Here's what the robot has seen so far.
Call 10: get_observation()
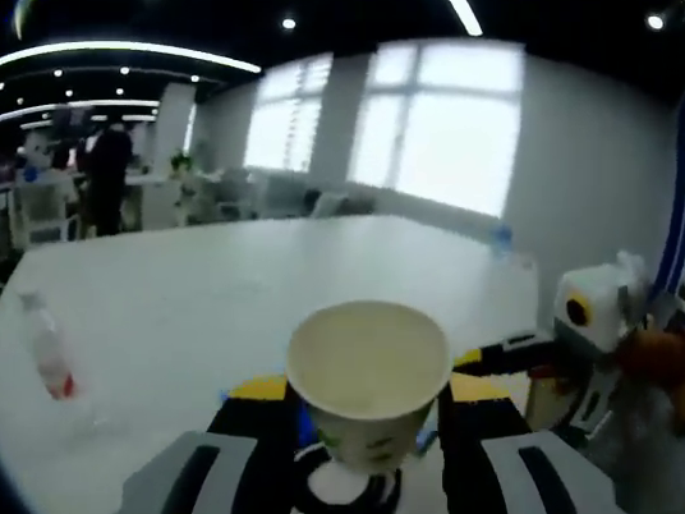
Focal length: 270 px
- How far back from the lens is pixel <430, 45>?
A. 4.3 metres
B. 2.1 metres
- B.
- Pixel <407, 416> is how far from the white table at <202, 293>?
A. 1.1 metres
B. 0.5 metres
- B.
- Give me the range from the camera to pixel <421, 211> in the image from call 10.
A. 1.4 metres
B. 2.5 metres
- B.
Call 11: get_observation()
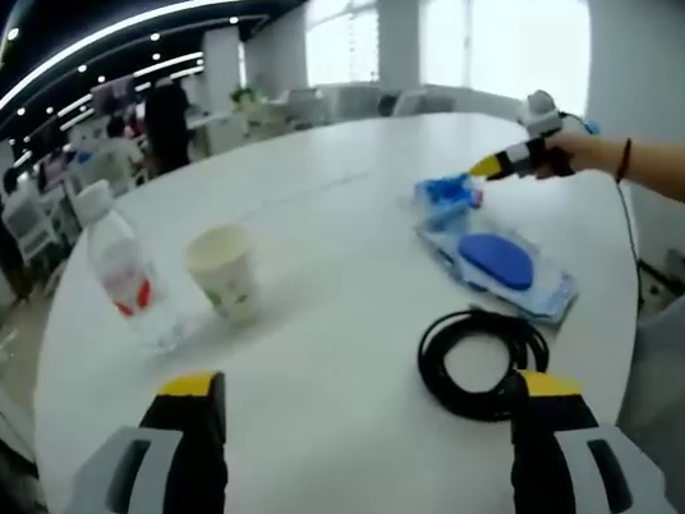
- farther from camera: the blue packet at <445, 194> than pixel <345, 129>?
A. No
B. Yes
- A.
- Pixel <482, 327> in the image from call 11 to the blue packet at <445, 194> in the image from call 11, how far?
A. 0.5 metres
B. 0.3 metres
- B.
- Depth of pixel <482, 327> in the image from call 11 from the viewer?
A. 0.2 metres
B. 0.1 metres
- A.
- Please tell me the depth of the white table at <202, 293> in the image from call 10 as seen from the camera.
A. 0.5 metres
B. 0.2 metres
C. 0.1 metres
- A.
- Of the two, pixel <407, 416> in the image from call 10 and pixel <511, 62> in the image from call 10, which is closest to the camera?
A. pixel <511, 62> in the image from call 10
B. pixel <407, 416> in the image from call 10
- B.
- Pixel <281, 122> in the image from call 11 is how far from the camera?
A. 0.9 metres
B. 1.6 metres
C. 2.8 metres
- C.
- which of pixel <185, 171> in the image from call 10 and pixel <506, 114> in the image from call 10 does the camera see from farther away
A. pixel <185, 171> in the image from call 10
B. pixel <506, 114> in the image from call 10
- A.
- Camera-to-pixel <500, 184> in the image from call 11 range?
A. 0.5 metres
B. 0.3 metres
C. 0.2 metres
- A.
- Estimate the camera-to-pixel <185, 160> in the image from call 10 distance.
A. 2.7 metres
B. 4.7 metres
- A.
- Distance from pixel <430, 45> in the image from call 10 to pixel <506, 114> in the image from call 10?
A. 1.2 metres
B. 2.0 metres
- A.
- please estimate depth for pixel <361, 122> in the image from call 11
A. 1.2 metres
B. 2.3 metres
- A.
